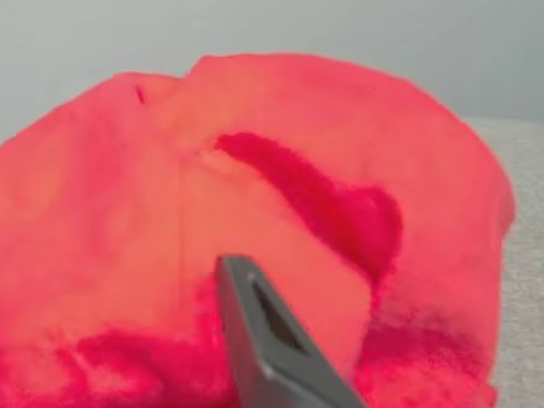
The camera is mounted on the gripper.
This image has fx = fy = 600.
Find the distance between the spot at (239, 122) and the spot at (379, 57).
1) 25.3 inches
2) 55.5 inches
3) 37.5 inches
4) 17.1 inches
4
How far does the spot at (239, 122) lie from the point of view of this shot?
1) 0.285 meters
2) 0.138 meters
2
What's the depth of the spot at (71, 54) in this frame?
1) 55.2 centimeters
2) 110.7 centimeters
1
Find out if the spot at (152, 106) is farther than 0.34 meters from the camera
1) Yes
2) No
2
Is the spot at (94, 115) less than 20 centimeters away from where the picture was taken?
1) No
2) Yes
2
